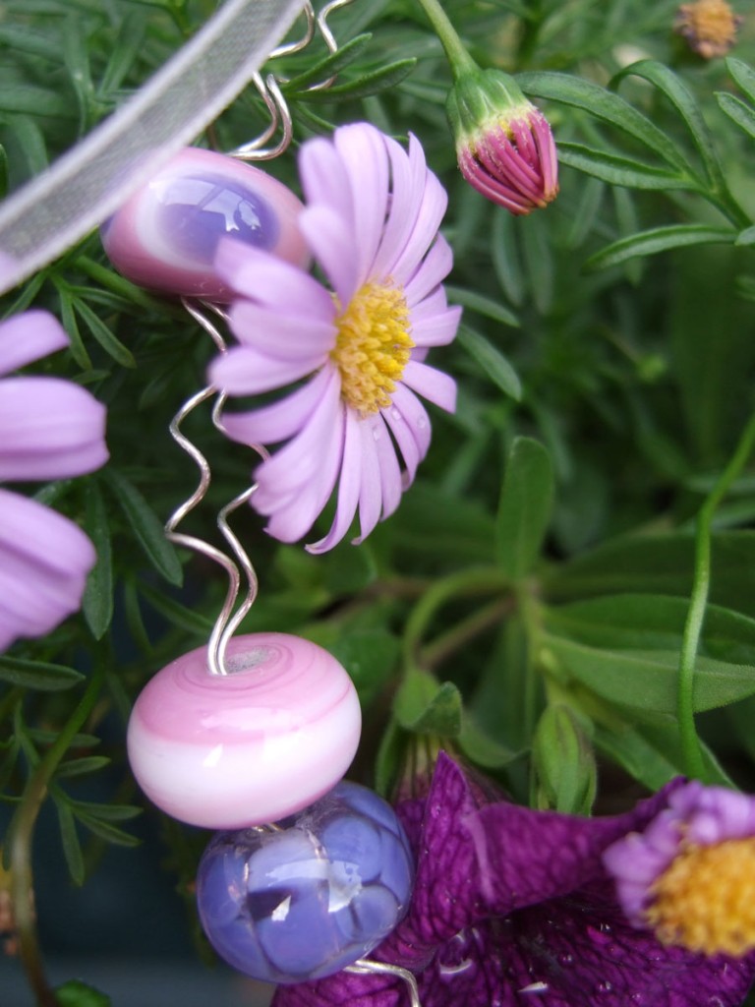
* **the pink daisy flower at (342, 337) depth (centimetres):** 9
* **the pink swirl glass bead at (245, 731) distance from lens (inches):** 3
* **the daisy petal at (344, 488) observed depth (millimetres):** 92
